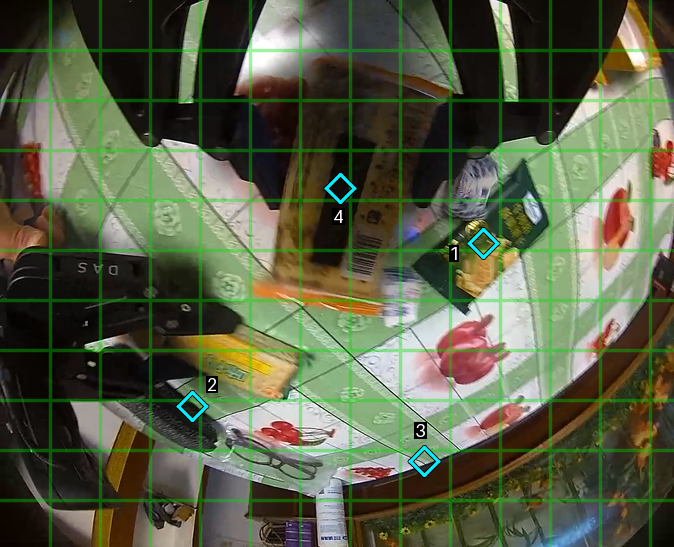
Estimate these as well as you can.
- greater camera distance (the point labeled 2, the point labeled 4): the point labeled 2
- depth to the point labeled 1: 13.4 centimeters
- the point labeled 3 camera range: 31.0 centimeters
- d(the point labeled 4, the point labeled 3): 40.6 centimeters
